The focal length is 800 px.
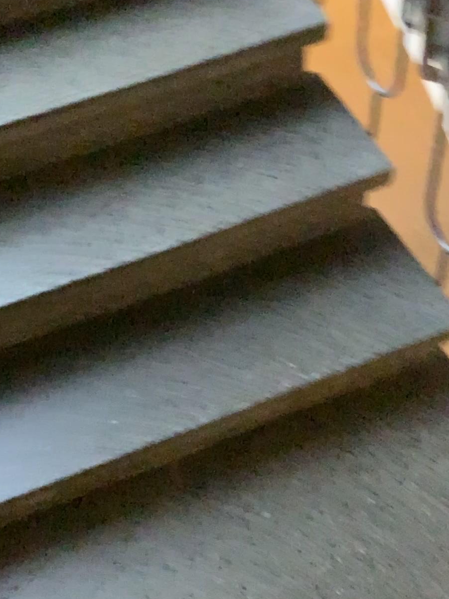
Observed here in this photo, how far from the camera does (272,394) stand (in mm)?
1466

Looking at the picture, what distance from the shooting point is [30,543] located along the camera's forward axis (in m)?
1.45

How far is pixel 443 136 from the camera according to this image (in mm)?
1683

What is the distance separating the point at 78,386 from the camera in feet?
4.94

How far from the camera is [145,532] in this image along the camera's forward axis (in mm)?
1451

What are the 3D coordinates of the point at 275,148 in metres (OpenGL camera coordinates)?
(0.11, 0.31, -1.66)

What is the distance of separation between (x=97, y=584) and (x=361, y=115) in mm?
1078

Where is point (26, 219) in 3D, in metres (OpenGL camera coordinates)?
(-0.40, 0.16, -1.59)

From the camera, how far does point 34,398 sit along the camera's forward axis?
1.50 metres

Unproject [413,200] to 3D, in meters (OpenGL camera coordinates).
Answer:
(0.36, 0.19, -1.57)

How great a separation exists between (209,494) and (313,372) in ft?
0.99

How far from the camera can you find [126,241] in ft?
4.98

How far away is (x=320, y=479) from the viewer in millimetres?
1491

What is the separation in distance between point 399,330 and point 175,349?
43 cm

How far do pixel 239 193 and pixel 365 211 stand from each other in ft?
0.92

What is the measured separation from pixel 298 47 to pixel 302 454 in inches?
32.1

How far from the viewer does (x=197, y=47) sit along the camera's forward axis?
1.63 metres
